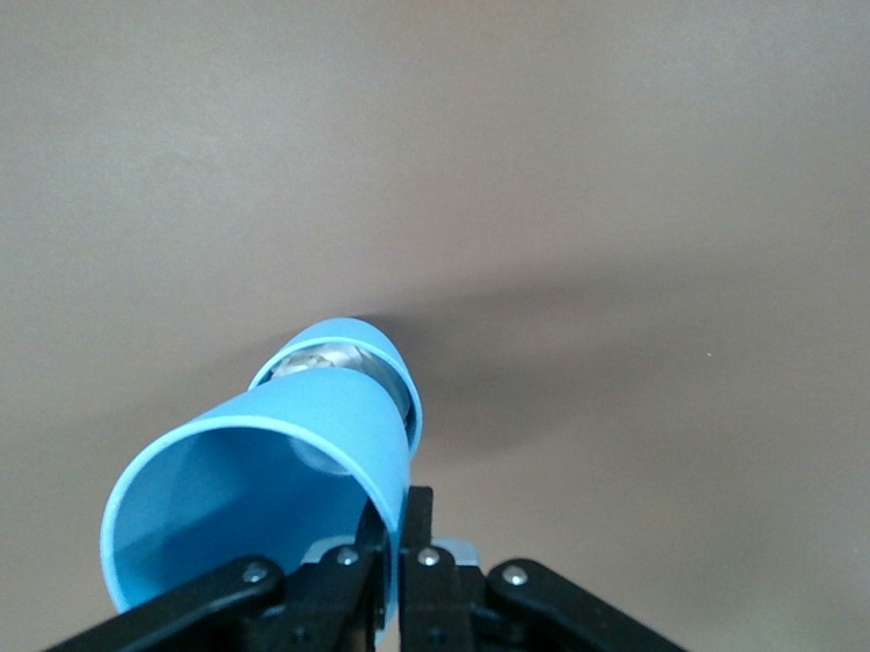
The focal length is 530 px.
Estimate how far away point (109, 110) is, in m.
0.29
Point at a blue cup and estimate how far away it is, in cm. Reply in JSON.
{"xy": [273, 474], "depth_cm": 20.4}
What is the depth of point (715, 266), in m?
0.35
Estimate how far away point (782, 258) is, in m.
0.35
